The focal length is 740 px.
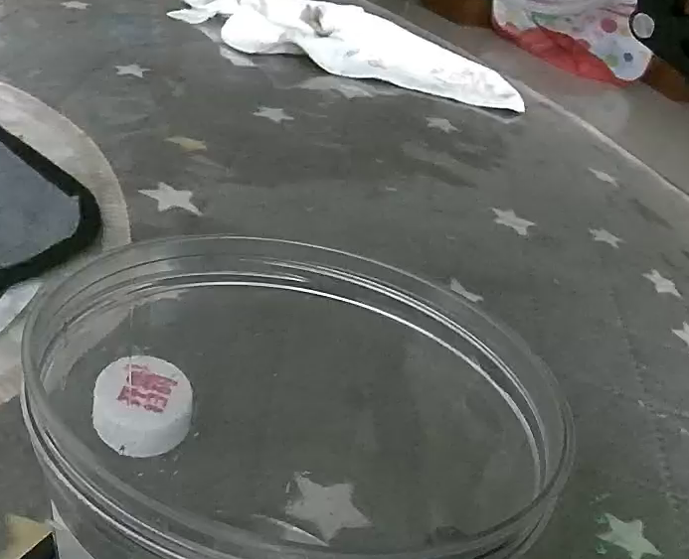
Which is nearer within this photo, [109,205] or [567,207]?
[109,205]

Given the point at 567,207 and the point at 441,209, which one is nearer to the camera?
the point at 441,209

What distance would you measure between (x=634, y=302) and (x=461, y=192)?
115 millimetres

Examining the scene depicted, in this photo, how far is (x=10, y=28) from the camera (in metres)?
0.468

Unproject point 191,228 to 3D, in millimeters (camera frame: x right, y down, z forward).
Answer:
(-65, -22, 312)

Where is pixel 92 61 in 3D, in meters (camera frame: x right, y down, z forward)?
(-0.156, -0.143, 0.444)

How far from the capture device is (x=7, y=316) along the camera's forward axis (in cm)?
24.2

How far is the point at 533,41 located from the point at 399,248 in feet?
12.178

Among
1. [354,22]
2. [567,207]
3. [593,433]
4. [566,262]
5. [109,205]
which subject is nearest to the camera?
[593,433]

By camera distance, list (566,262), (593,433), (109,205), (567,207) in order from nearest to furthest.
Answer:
(593,433)
(109,205)
(566,262)
(567,207)

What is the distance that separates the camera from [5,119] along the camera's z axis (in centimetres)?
35.4

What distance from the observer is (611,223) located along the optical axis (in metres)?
0.451

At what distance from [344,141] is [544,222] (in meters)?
0.124

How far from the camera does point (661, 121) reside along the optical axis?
349.2 cm

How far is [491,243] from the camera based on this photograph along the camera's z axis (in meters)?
0.376

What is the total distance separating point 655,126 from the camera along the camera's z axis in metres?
3.344

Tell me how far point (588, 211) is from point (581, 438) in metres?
0.217

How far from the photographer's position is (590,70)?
3.680m

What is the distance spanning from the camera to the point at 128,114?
0.389 metres

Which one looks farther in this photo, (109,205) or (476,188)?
(476,188)

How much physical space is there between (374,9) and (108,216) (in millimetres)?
516

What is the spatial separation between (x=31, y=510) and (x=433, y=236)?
23.9 centimetres

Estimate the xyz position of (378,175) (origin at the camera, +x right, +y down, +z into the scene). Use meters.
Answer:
(0.019, -0.057, 0.404)
